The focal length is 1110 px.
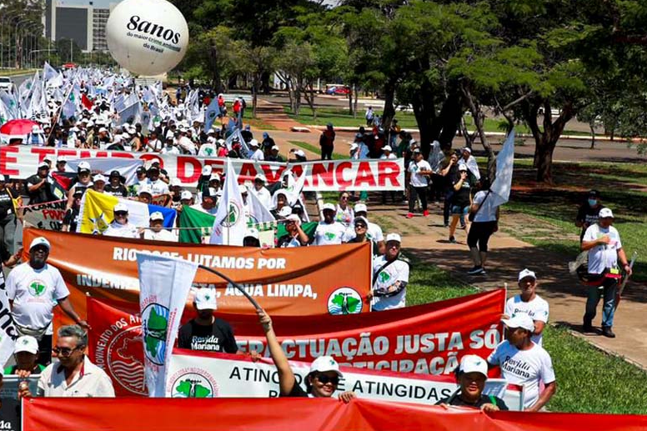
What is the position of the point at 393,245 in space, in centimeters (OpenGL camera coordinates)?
(69, -30, -1088)

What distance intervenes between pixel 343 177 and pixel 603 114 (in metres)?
25.1

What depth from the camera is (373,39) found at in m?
28.2

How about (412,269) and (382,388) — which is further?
(412,269)

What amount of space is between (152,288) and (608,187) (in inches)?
1276

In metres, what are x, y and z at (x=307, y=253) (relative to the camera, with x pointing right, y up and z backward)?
(-0.17, -0.40, -11.53)

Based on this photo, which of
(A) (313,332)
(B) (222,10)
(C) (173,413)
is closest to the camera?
(C) (173,413)

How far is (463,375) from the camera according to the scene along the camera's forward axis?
655 cm

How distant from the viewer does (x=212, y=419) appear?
19.4 ft

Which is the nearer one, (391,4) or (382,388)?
(382,388)

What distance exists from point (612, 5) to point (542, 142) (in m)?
20.4

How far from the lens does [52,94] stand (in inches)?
1656

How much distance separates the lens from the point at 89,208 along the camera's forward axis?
598 inches

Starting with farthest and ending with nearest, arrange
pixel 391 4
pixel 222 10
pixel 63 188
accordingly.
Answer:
pixel 222 10 > pixel 391 4 > pixel 63 188

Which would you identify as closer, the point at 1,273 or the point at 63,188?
the point at 1,273

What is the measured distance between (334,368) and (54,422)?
1.65 m

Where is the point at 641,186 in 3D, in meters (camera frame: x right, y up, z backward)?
(11.45, 1.05, -39.72)

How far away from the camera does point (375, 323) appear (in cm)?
935

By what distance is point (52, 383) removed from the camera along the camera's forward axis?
7076 millimetres

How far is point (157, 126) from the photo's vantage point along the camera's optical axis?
111 ft

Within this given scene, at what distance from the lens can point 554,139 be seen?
3695 centimetres

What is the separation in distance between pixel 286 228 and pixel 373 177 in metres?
7.44

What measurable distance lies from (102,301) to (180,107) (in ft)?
119
